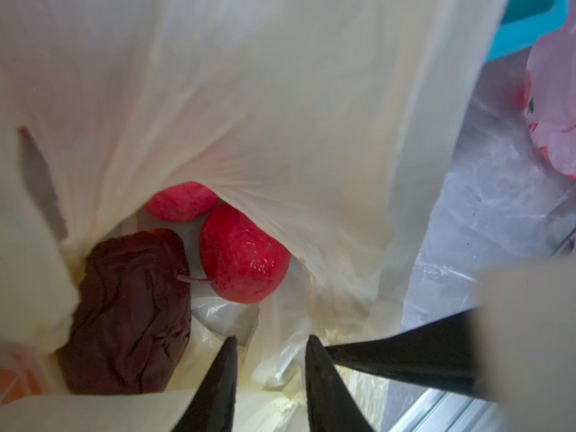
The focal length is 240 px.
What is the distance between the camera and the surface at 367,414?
Along the camera's viewing axis, the surface at 367,414 is 21.3 centimetres out.
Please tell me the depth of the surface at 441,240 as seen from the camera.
From the lens, the surface at 441,240 is about 27.1 centimetres away.
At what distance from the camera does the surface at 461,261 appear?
From the lens, the surface at 461,261 is about 28.0 centimetres away.
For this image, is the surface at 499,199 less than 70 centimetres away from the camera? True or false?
True
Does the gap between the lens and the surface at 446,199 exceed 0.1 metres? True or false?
True
